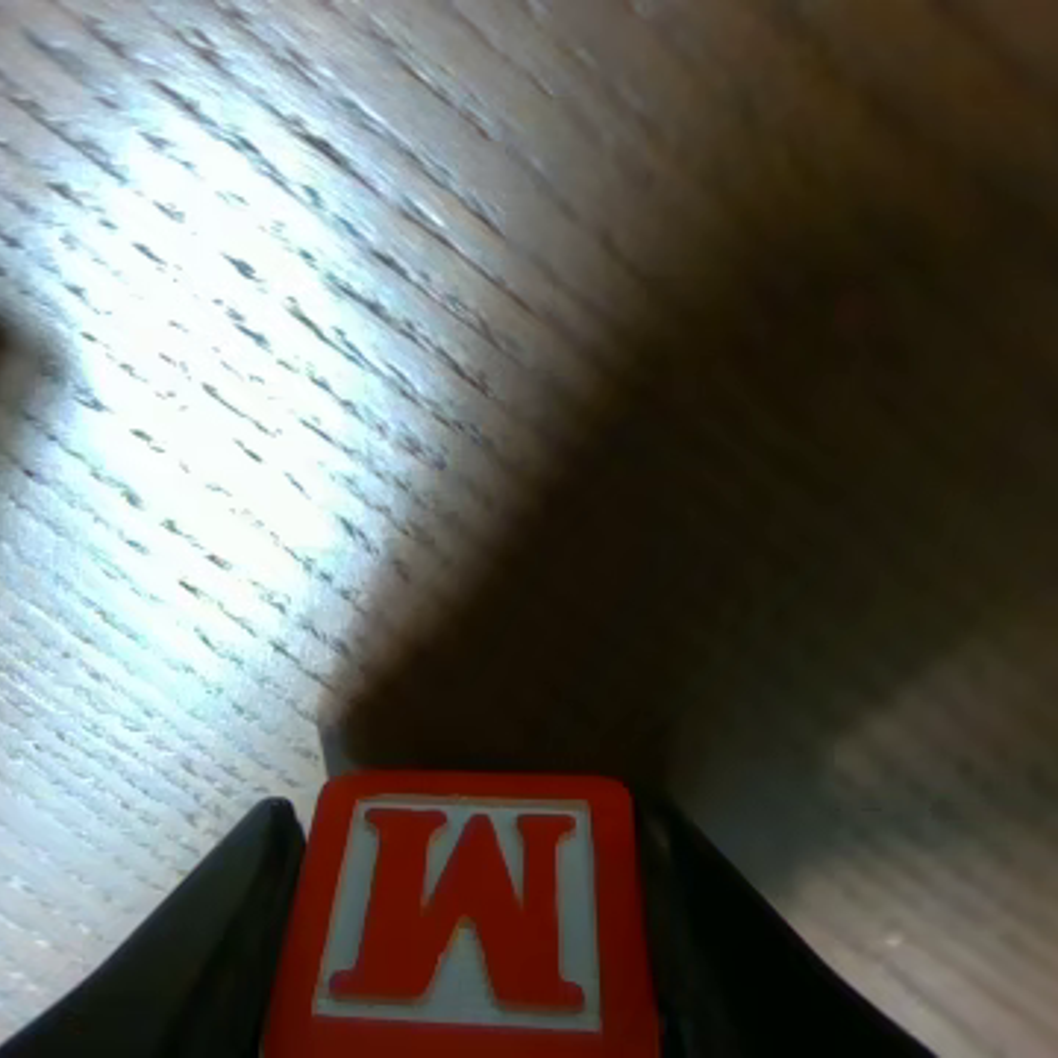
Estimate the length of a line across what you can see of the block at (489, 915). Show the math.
Physical span ≈ 2.8 cm
Opposite edges: (292, 915), (642, 915)
Span in pixels = 642 - 292 = 350 px
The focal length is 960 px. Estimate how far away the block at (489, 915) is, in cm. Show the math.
Depth = focal length * physical span / span in pixels = 960 * 2.8 / 350 = 7.7 cm
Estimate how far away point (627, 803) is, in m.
0.087
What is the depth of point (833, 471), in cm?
7.3
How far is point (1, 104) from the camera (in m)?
0.070
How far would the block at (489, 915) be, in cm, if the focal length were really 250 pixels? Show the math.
Depth = focal length * physical span / span in pixels = 250 * 2.8 / 350 = 2.0 cm
